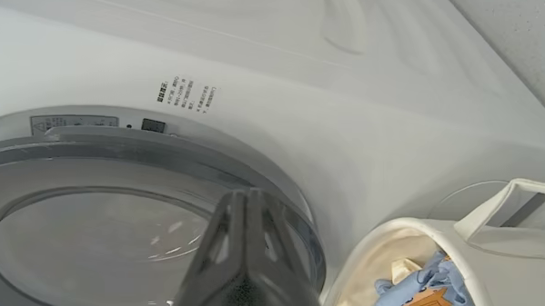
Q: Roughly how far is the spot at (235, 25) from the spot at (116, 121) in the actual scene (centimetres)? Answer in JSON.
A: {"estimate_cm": 14.1}
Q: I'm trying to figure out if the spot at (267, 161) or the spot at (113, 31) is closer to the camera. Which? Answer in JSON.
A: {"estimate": "spot at (113, 31)"}
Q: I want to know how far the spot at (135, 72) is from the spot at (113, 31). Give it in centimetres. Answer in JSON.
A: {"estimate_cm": 3.7}
